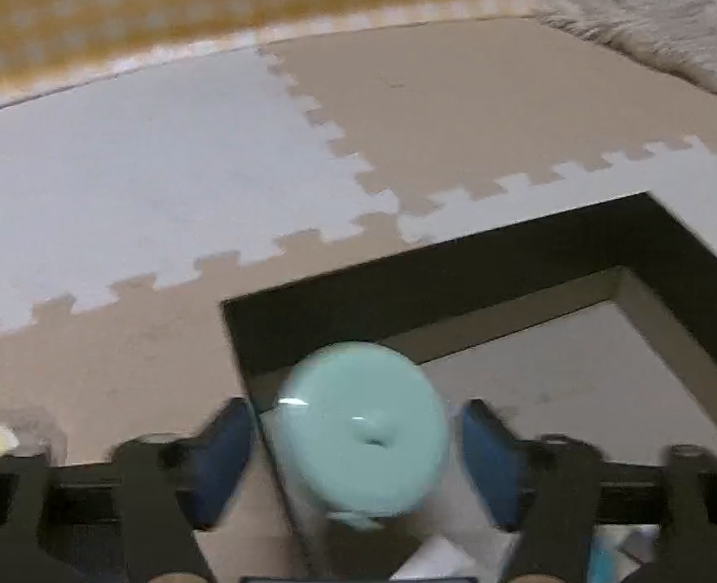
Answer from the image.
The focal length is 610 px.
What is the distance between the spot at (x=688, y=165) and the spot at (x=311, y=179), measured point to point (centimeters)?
28.2
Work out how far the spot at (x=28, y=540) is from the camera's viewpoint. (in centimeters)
6.8
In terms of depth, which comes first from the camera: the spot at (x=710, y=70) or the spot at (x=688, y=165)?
spot at (x=688, y=165)
